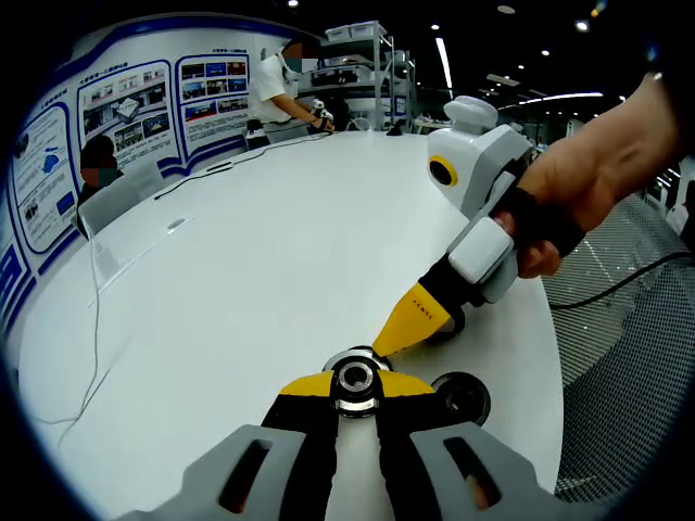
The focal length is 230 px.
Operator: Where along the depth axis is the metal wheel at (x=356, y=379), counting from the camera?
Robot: 12.6 centimetres
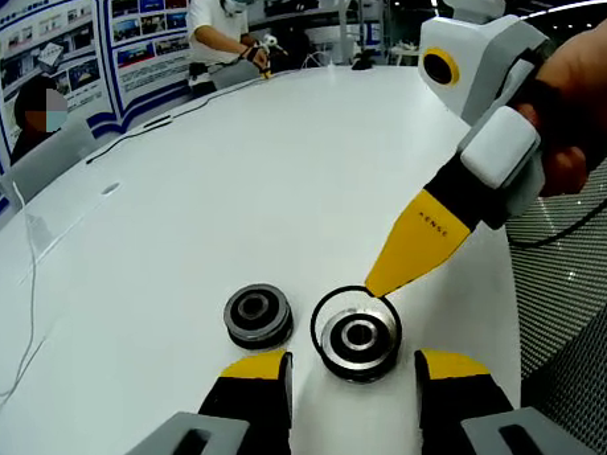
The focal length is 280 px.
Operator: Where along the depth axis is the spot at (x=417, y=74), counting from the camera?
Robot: 102.5 centimetres
